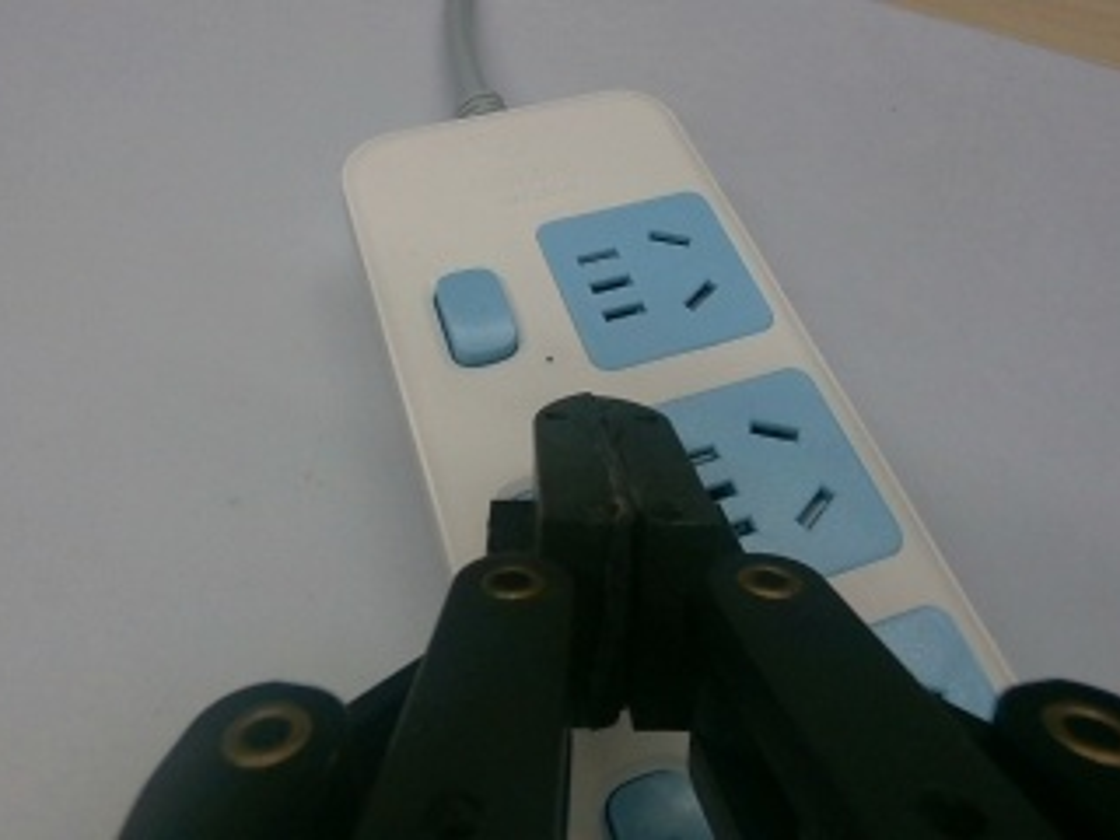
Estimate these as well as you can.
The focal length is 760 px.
Query: If I'm looking through this camera, how far away is the small blue switch at pixel column 474, row 309 (m)? Tell me briefly.
Result: Depth: 0.128 m.
Query: Camera distance of the power strip (m)? Tell me briefly.
Result: The camera is 0.135 m from the power strip.
Query: The small blue switch at pixel column 474, row 309: how wide (m)? Tell me briefly.
Result: 0.012 m, roughly.
Query: I'm wondering how far the small blue switch at pixel column 474, row 309 is from the power strip at pixel column 572, row 278. [m] Tell me briefly.
Result: roughly 0.019 m
